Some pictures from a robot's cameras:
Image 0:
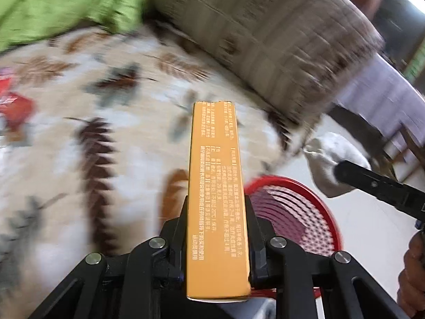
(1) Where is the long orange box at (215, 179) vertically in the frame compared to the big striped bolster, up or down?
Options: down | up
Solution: down
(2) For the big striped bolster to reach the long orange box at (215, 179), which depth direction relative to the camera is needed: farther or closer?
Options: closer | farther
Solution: closer
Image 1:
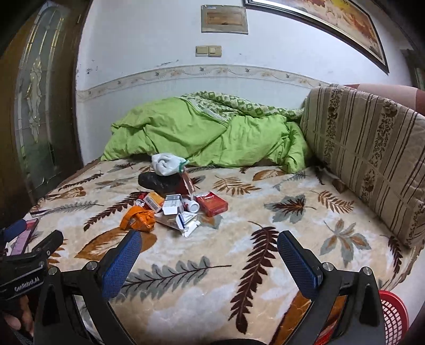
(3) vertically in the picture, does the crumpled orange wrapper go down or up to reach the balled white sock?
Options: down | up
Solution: up
